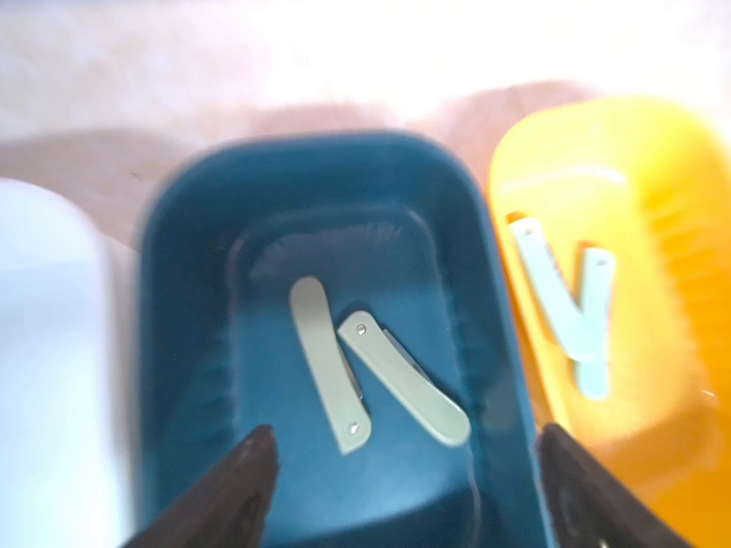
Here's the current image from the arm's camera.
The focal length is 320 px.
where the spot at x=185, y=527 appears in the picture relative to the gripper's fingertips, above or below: below
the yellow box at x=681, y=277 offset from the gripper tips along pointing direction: 14.3 centimetres
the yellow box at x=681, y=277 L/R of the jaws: right
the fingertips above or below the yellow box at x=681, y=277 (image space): below
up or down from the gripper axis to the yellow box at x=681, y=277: down
